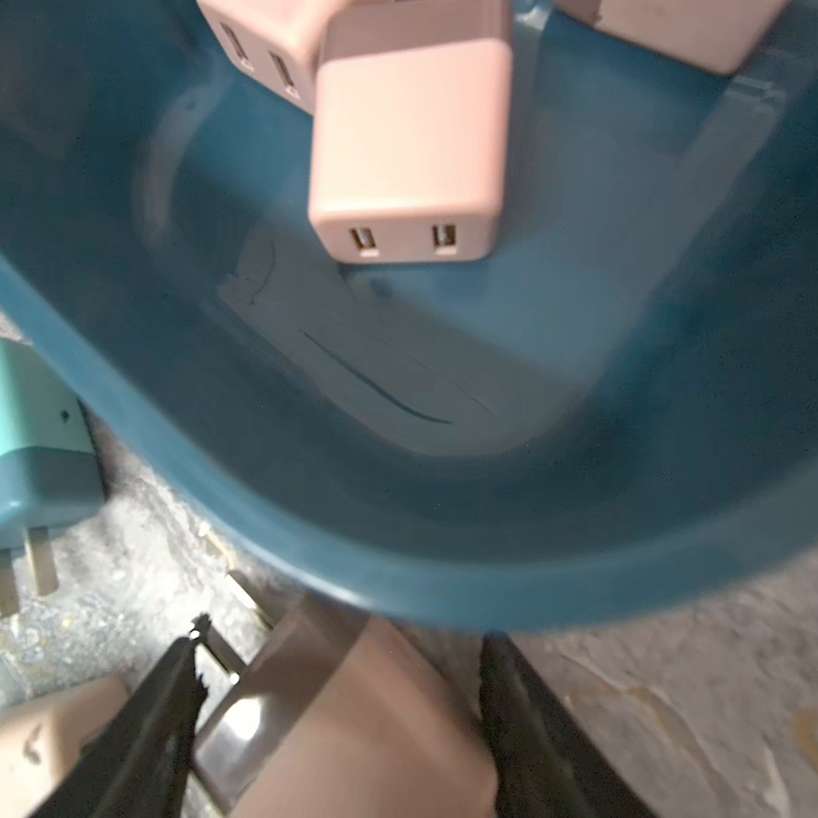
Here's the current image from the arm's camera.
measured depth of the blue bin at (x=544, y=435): 4 inches
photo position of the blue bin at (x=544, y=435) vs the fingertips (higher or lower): higher
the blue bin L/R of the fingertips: right
